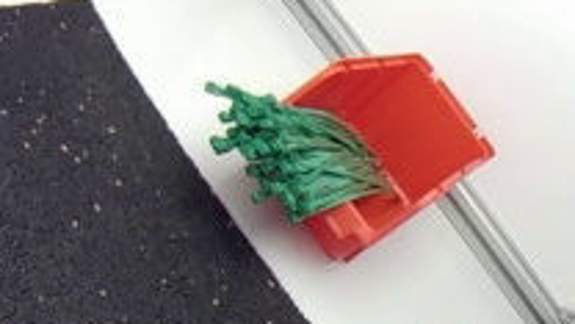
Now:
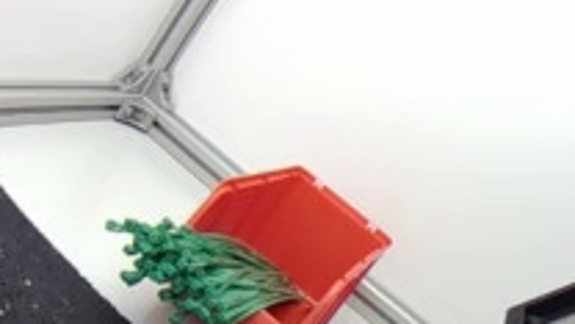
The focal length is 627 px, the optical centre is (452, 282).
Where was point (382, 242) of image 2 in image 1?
[485, 151]
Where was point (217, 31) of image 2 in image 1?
out of view
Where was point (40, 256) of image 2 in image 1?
[129, 102]
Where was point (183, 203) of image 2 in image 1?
[291, 64]
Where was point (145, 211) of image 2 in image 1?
[249, 75]
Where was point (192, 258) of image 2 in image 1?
[288, 139]
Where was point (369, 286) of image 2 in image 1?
[461, 190]
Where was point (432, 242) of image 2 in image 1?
[533, 170]
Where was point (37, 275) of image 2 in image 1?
[122, 123]
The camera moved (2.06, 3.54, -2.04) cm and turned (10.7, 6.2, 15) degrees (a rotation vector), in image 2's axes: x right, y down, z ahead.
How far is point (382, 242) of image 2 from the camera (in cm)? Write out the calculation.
In image 1: (485, 151)
Lens distortion: small
With the camera's turn undone = (485, 151) rotated by (-10.7, -6.2, -15) degrees = (398, 273)
Shift in y = 273 - 242 = 31 px
Pixels from centre = 273 - 282 = -9 px
Depth = (focal length * move down - pixels from centre * move ahead) / shift = (627 * 3.54 - (-9) * (-2.04)) / 31 = (2219.58 - 18.36) / 31 = 2201.22 / 31 = 71.0 cm
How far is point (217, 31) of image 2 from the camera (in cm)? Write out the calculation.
In image 1: out of view, so can't triangulate
Depth by eye ≈ 78.2 cm
